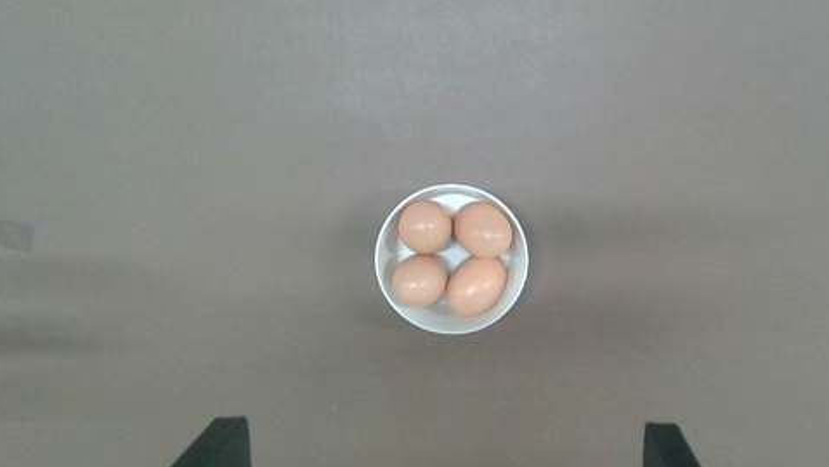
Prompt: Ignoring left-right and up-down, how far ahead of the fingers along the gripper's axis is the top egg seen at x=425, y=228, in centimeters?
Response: 35.3 centimeters

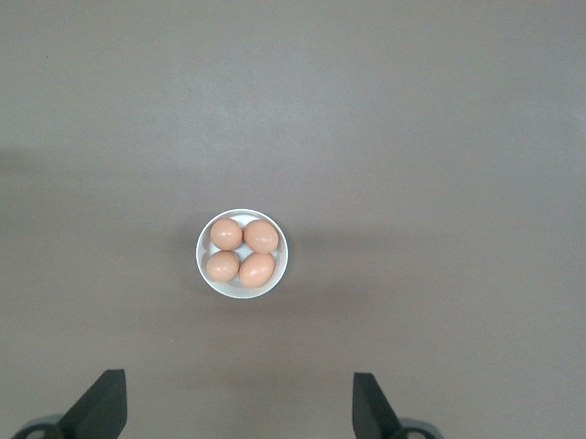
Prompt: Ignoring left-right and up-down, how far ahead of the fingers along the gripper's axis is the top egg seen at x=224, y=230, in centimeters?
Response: 33.6 centimeters

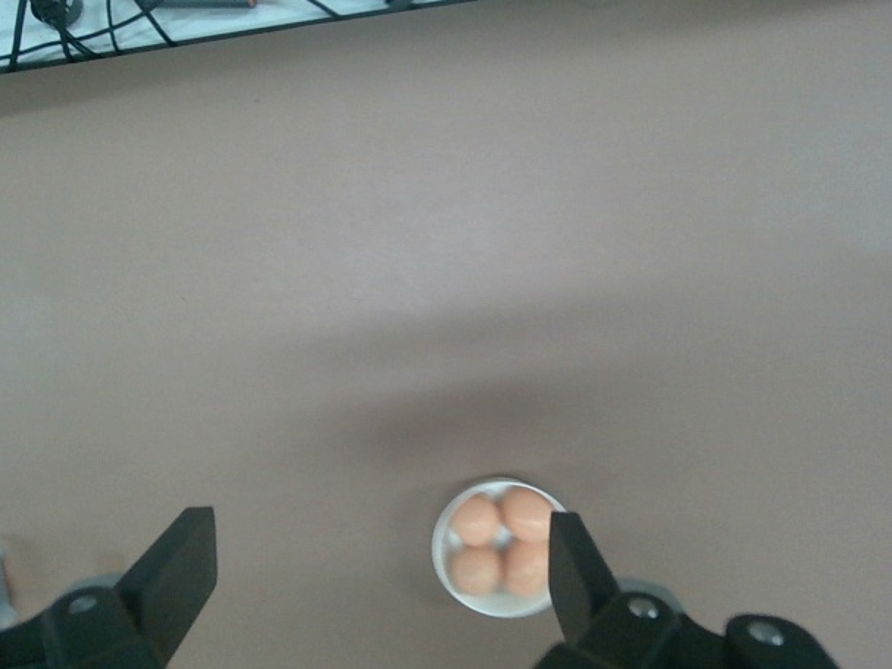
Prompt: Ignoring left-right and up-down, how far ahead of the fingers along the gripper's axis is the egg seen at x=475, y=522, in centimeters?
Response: 29.5 centimeters

